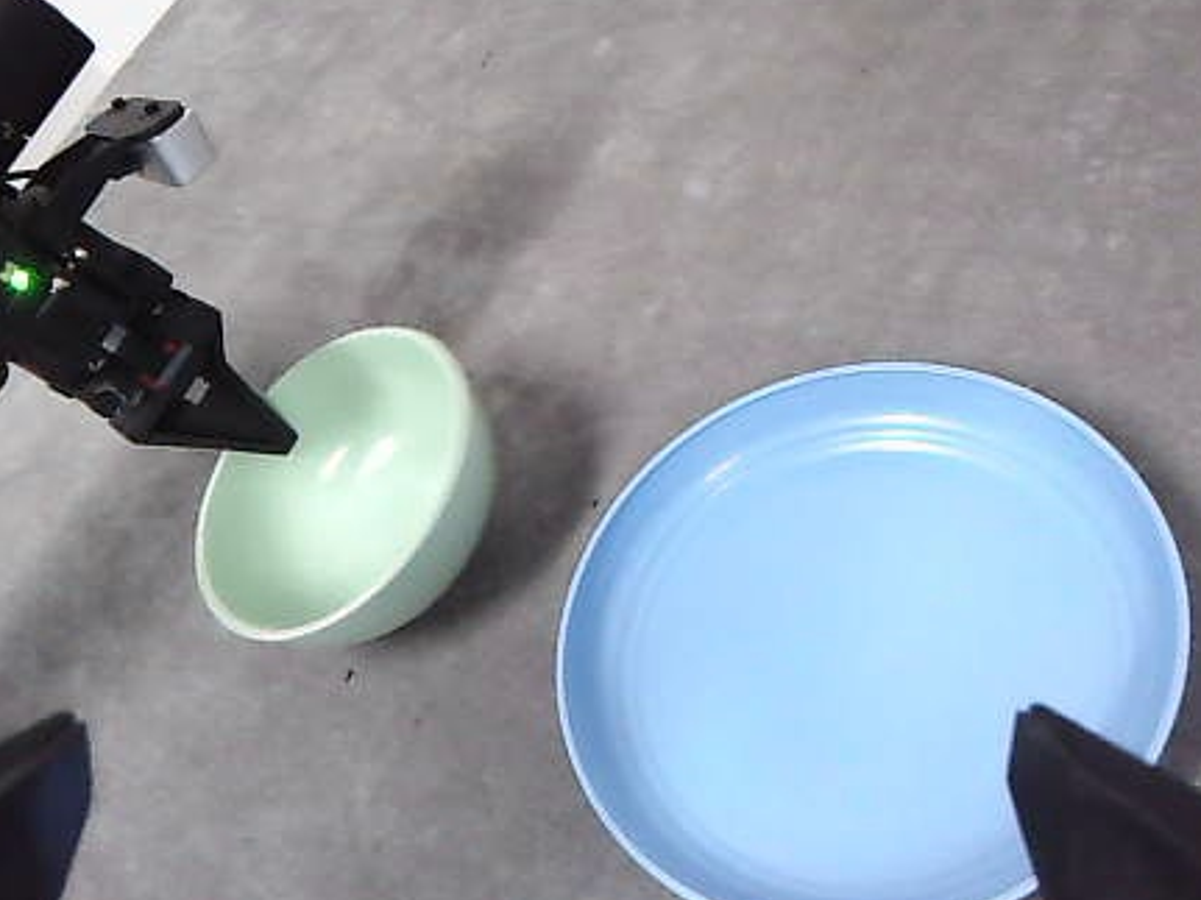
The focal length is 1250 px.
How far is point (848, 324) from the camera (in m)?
0.494
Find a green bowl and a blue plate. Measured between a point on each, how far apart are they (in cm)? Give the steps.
Green bowl: pixel (346, 489), depth ~ 53.0 cm
Blue plate: pixel (876, 650), depth ~ 41.0 cm
Offset across the image ~ 19.8 cm
Depth offset = 53.0 - 41.0 = 12.0 cm
Distance = sqrt(offset across the image**2 + depth offset**2) = sqrt(19.8**2 + 12.0**2) = 23.2 cm
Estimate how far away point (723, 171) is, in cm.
57.2
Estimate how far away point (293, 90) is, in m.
0.769
